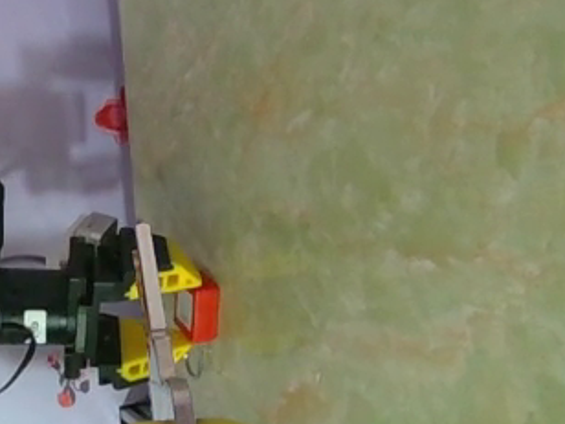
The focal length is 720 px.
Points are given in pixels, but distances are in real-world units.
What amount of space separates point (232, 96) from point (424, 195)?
0.648ft

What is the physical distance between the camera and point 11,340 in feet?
1.591

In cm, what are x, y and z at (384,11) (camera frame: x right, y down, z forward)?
(5.0, -9.9, 36.1)

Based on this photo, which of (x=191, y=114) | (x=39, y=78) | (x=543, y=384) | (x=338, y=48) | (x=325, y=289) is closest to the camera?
(x=543, y=384)

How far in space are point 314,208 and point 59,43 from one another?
0.449 metres

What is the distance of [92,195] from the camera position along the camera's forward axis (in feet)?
2.526

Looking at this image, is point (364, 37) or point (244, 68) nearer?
point (364, 37)

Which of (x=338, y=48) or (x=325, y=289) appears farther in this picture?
(x=325, y=289)

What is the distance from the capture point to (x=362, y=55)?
1.246 feet

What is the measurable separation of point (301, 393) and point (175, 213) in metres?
0.210

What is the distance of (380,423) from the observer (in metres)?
0.398

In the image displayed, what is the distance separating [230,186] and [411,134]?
194mm

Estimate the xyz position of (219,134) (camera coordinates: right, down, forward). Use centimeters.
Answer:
(-4.7, -5.7, 52.6)

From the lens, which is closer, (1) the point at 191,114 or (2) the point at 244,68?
(2) the point at 244,68

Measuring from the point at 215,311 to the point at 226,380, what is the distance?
0.176ft

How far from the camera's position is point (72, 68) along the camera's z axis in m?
0.756

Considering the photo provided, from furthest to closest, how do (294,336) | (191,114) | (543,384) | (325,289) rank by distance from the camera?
(191,114) → (294,336) → (325,289) → (543,384)

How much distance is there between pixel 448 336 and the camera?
348mm

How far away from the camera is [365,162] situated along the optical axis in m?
0.386

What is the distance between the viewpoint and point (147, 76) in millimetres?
634

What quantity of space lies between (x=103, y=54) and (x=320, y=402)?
492mm

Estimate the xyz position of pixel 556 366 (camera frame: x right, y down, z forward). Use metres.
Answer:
(0.105, 0.060, 0.300)

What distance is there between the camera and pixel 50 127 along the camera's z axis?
74.5cm
